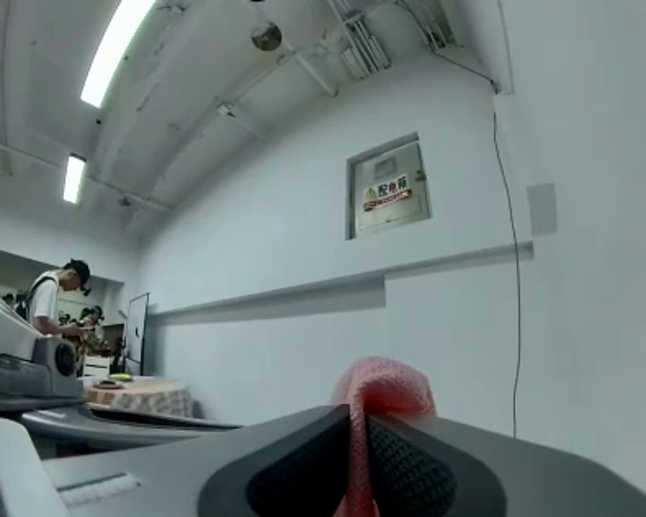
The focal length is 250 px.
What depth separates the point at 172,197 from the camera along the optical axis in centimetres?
348.6

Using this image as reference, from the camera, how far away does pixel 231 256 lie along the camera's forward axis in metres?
2.057

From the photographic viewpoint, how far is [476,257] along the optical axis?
0.909 metres

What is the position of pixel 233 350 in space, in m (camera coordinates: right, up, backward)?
(-0.758, -0.750, -1.935)

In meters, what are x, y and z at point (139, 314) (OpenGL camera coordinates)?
(-2.606, -0.738, -3.090)

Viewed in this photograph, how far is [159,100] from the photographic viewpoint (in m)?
2.199

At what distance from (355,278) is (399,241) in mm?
315

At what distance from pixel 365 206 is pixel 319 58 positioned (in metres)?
1.323

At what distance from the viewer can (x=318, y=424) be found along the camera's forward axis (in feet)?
0.272

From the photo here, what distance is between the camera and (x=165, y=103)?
2.247 metres

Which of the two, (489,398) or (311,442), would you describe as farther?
(489,398)

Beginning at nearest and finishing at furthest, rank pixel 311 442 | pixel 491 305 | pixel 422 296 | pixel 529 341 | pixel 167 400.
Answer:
pixel 311 442
pixel 529 341
pixel 491 305
pixel 422 296
pixel 167 400

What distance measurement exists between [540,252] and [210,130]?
9.622 ft

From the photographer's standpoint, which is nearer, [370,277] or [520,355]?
[520,355]

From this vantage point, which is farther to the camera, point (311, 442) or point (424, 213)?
point (424, 213)

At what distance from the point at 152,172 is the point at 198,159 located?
1.000 meters

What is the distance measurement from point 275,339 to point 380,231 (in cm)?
102.2

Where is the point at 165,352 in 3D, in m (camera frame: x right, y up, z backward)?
(-2.068, -1.170, -2.857)

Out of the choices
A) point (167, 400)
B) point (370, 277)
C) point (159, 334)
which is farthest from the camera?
point (159, 334)

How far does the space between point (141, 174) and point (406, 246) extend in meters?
3.880

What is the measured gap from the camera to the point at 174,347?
8.902ft

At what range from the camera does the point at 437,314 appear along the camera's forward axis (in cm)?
95.1

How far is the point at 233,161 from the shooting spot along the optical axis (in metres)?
2.678
